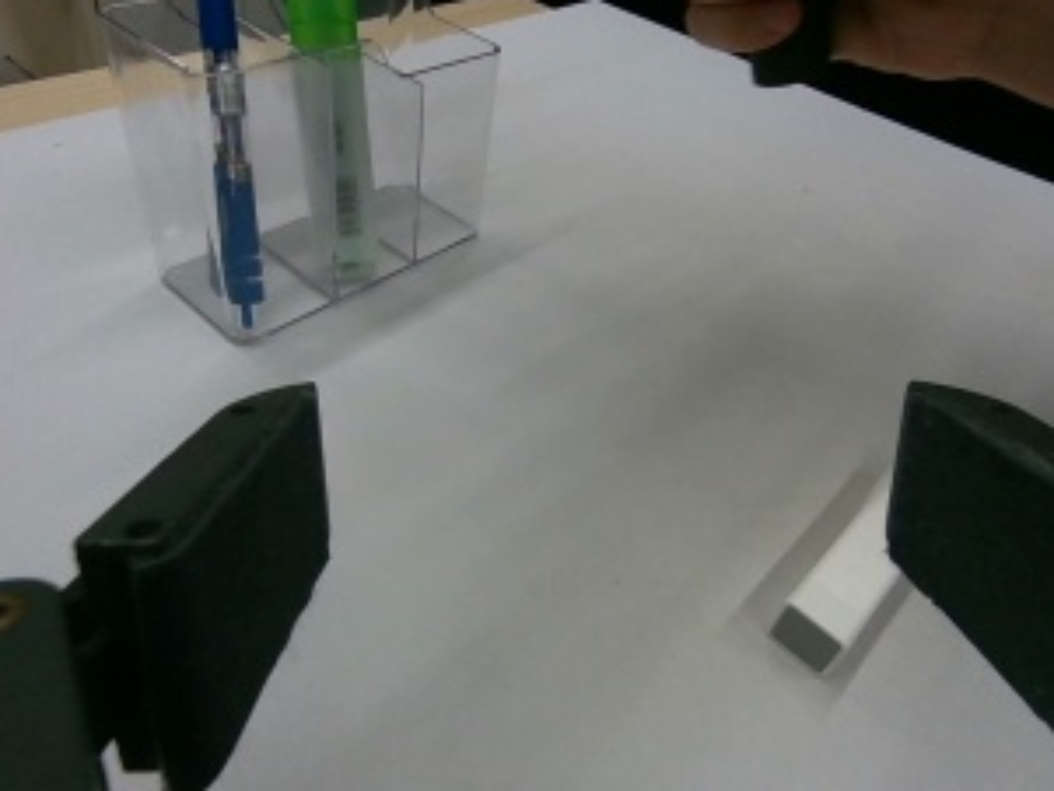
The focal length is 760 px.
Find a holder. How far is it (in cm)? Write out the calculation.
Position in the image: (365, 201)
Opposite edges: (137, 179), (489, 120)
Span in the image = √((489 - 137)² + (179 - 120)²) = 357 px
Actual span ≈ 13.2 cm
Distance from the camera = focal length × actual span / span in the image = 760 × 13.2 / 357 = 28.1 cm
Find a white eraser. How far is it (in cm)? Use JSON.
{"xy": [835, 600], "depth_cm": 20.7}
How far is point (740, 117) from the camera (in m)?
0.504
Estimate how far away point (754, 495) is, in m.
0.259
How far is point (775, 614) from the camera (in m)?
0.224
